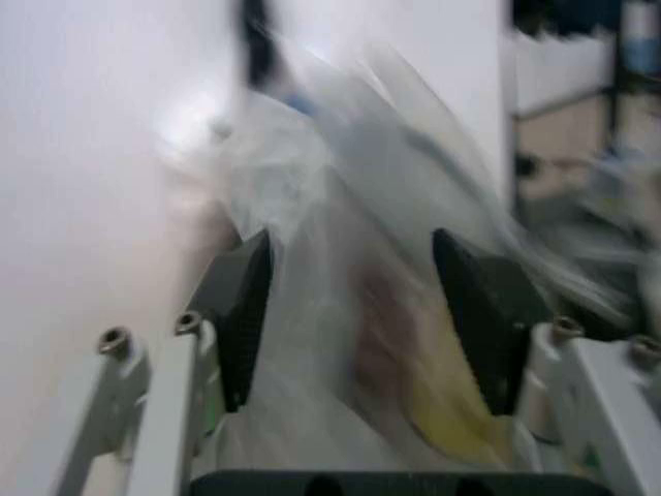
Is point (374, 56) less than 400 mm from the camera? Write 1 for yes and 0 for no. 0
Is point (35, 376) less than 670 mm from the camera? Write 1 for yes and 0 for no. 1
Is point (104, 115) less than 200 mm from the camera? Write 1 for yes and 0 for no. 0
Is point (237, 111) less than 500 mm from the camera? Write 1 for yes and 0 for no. 1
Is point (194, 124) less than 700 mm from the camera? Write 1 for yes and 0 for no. 1
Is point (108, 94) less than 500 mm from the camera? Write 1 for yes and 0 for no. 1
